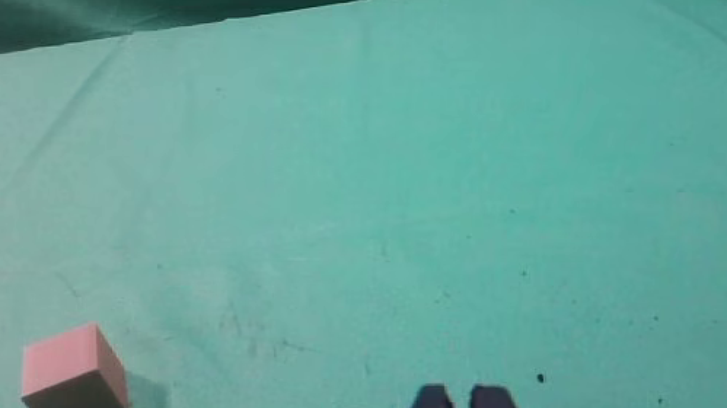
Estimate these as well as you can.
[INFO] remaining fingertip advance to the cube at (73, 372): 6 in
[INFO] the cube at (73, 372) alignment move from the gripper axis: left 6 in, then down 4 in
